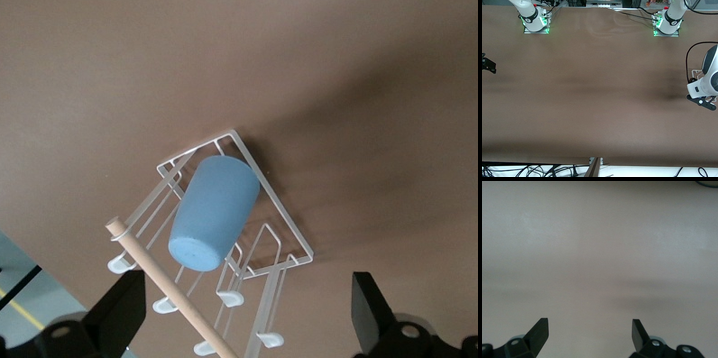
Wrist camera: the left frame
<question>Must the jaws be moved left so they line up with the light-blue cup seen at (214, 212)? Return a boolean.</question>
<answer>true</answer>
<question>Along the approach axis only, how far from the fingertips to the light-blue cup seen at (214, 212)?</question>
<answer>17.7 centimetres</answer>
